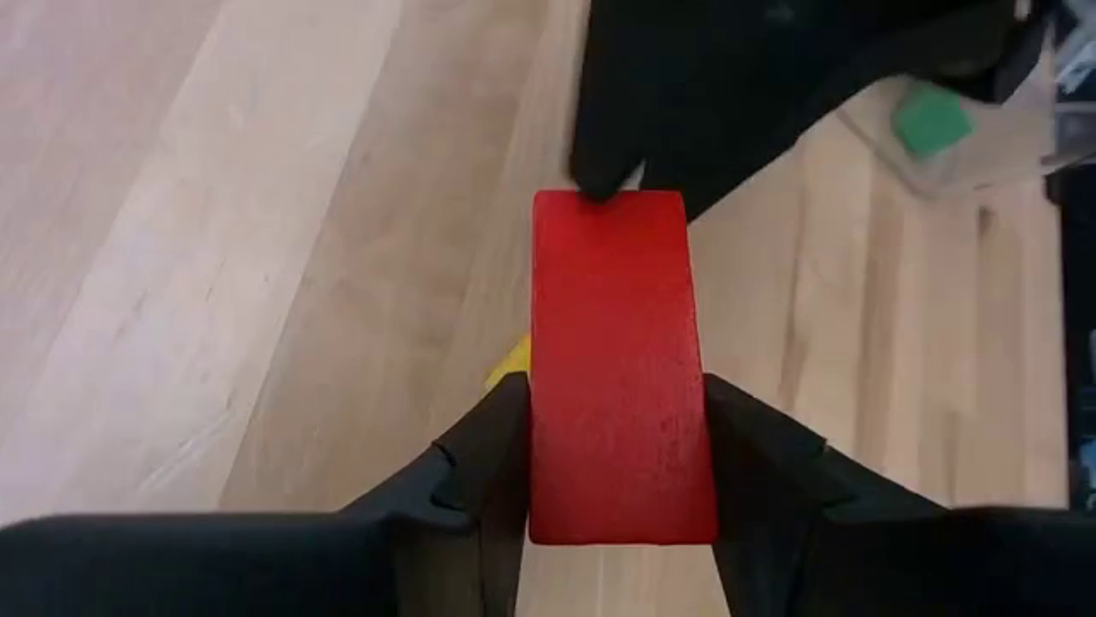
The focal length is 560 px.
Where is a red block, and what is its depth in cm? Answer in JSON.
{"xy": [622, 448], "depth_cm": 8.7}
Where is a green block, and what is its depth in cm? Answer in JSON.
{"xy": [934, 125], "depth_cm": 29.4}
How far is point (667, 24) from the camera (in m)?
0.089
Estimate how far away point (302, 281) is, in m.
0.158
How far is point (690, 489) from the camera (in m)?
0.085
